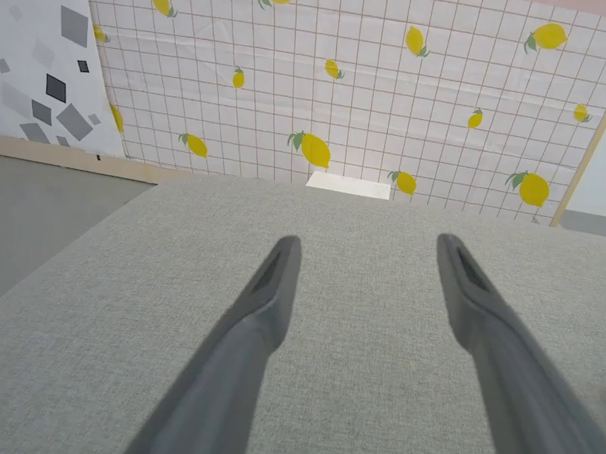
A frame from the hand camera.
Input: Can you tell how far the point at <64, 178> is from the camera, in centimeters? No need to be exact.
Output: about 119 centimeters
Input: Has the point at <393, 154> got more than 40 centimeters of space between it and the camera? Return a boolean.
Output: true
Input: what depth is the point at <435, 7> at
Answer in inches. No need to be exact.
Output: about 27 inches
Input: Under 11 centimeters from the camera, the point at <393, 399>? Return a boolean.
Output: false
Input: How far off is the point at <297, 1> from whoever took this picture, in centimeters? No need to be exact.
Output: about 76 centimeters
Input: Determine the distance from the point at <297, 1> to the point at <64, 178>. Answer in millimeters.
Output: about 926 millimeters
